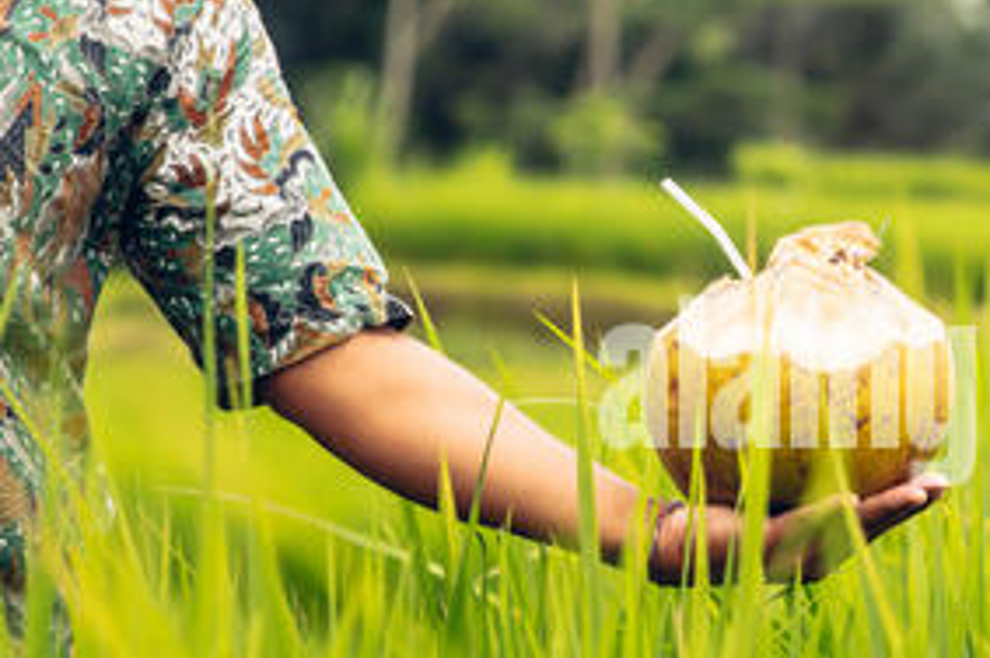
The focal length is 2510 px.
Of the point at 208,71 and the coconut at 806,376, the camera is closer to the coconut at 806,376.
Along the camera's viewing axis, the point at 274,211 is 177cm out.
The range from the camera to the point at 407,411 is 170cm.
